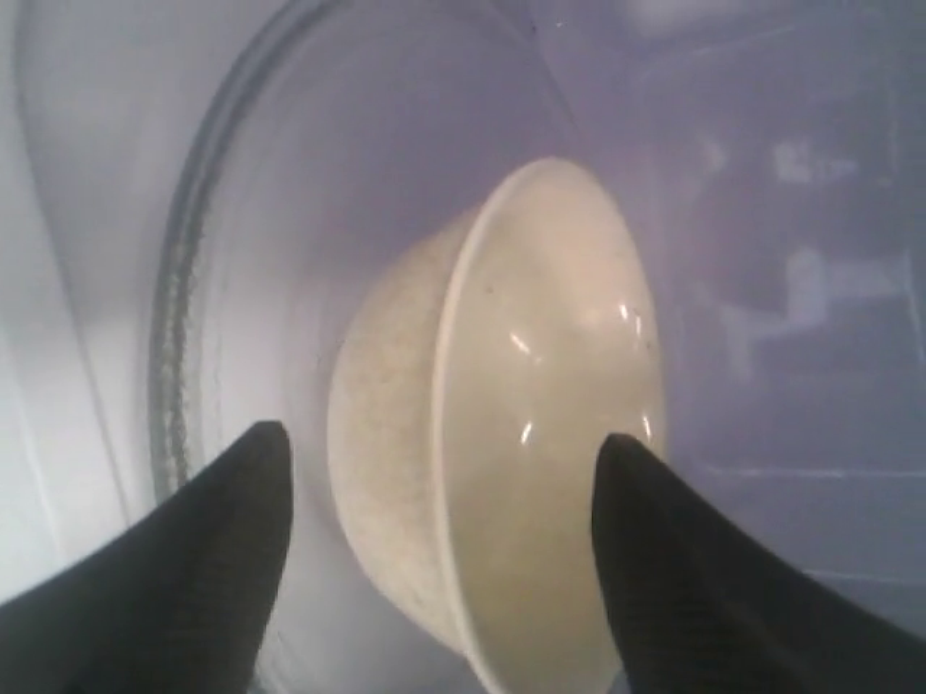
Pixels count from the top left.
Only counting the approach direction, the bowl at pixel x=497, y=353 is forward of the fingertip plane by 75 mm.
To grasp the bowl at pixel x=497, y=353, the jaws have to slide right.
